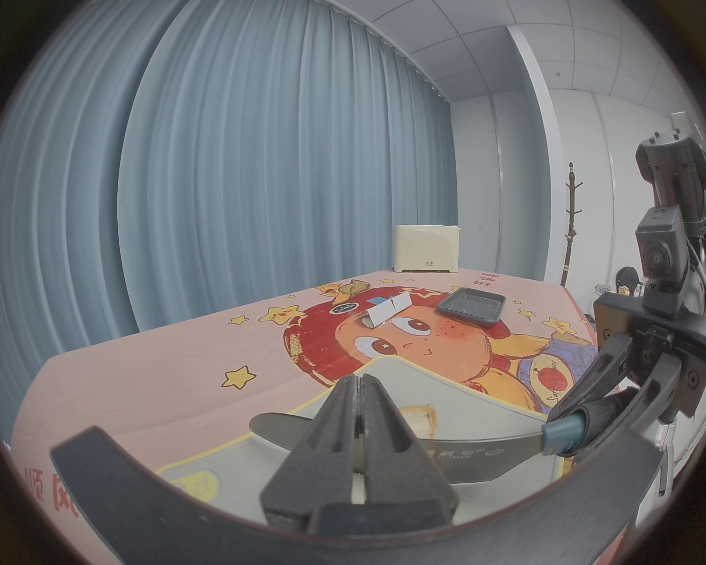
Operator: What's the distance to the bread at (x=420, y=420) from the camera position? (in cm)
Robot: 11.5 centimetres
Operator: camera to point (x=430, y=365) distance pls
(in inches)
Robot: 7.6 inches
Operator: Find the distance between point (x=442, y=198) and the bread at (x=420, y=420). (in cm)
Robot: 243.0 centimetres
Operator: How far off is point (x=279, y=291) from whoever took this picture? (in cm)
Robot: 93.4 centimetres
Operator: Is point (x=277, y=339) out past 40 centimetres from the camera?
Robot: no
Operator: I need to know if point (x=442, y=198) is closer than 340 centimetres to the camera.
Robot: yes
